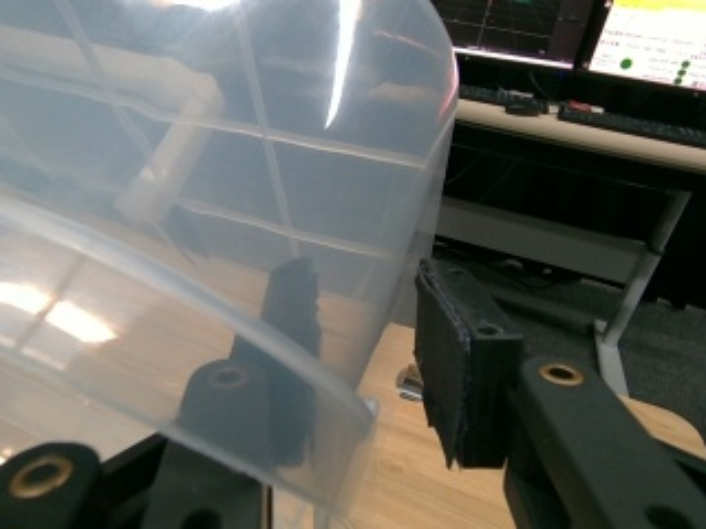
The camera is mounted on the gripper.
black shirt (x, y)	No black shirt in view
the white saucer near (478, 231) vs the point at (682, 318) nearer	White saucer not found
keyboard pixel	(656, 126)
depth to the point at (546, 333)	1.72 meters
